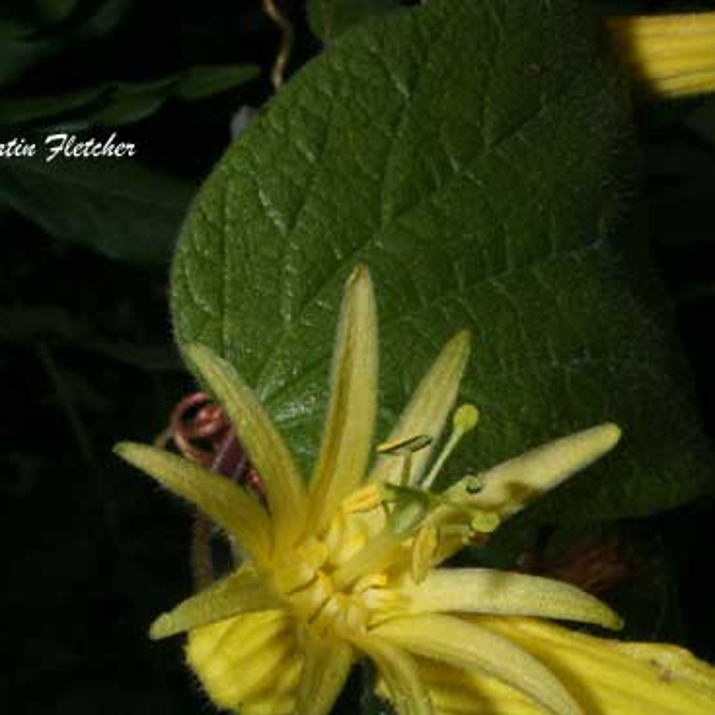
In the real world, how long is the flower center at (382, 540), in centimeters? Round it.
I make the flower center at (382, 540) about 3 centimetres.
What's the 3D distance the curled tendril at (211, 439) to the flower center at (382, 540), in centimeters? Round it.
Approximately 5 centimetres.
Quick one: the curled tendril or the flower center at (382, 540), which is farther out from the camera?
The curled tendril is farther.
